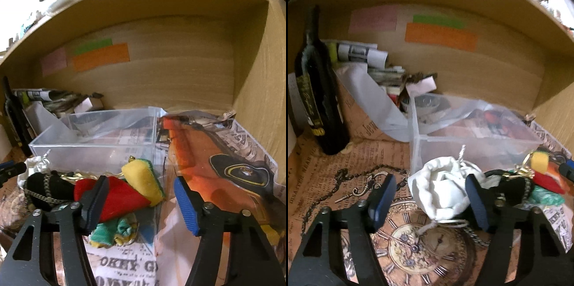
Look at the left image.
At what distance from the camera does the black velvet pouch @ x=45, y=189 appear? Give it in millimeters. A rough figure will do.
137 millimeters

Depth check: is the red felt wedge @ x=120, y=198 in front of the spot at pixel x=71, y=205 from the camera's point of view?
no

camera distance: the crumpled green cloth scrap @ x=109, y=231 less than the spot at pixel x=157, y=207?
yes

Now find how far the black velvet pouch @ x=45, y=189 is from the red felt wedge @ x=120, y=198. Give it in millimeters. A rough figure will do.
102 millimeters

